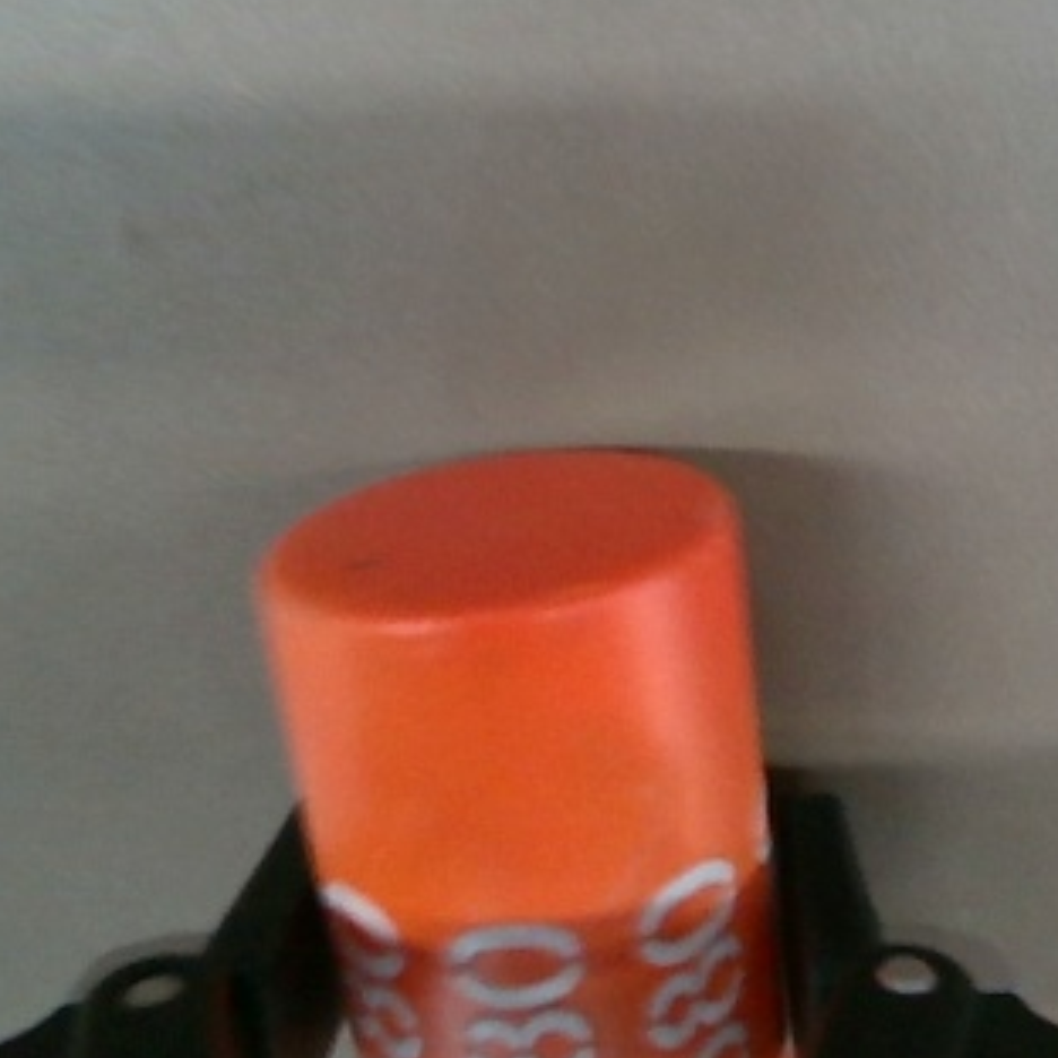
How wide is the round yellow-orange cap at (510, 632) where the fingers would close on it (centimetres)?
5
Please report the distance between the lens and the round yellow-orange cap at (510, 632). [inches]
4
